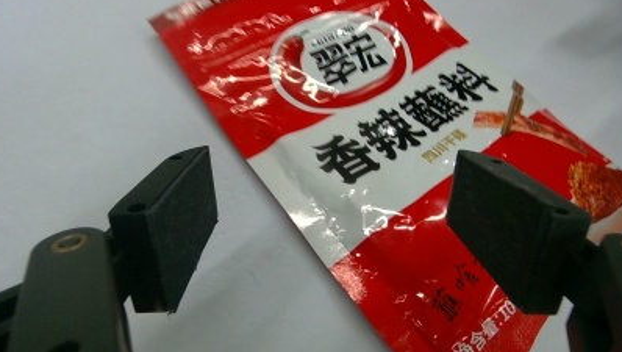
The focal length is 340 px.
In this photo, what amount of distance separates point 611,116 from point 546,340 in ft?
0.47

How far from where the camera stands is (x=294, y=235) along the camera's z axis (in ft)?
0.46

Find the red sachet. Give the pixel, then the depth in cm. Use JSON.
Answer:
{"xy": [385, 171], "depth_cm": 14.7}

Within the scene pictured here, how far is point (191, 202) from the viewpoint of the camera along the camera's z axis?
89mm

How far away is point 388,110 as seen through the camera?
0.17m

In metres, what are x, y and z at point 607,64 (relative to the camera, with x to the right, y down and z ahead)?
(0.189, -0.071, 0.217)

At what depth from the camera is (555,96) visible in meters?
0.20

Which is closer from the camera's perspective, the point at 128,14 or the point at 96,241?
the point at 96,241

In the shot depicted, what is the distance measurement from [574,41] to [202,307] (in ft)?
0.90

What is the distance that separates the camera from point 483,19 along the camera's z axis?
0.23m

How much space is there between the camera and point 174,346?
115 millimetres

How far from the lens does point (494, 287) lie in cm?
12.0

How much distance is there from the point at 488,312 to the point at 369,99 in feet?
0.35

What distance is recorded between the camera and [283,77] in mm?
175

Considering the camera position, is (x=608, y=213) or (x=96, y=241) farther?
(x=608, y=213)

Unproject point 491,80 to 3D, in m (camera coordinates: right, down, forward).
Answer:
(0.097, -0.051, 0.183)

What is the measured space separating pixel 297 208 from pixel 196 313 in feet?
0.18

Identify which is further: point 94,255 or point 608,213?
point 608,213
